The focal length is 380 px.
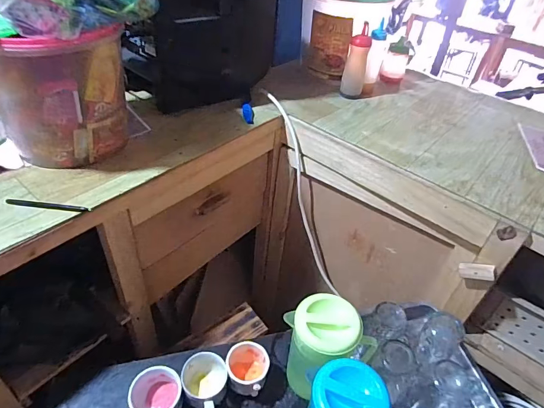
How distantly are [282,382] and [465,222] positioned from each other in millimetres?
481

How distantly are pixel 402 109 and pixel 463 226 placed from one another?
0.40m

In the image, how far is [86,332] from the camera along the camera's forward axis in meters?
0.78

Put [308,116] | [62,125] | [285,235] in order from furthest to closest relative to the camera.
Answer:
[285,235]
[308,116]
[62,125]

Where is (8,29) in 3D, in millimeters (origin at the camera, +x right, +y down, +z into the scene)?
(-378, -250, 540)

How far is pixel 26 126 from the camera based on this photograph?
0.66 meters

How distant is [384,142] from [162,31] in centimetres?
53.5

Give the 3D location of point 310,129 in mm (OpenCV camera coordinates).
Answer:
(93, -180, 906)

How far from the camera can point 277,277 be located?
128.9 cm

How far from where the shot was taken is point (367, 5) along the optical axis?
3.227 ft

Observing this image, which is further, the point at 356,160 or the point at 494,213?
the point at 356,160

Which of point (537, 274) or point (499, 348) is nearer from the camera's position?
point (499, 348)

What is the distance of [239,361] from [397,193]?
48.1cm

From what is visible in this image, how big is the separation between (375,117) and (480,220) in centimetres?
37.3

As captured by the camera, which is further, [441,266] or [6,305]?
[441,266]

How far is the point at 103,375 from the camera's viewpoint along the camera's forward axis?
2.376 feet

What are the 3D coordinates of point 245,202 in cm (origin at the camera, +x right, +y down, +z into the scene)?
(-7.3, -0.4, 103.4)

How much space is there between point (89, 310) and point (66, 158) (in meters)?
0.32

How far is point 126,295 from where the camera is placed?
2.652 ft

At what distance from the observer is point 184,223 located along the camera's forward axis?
868 millimetres

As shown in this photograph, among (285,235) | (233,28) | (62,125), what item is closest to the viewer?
(62,125)

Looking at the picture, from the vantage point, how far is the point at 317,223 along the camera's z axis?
1.06 metres

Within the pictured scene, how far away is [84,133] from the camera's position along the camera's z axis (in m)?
0.68
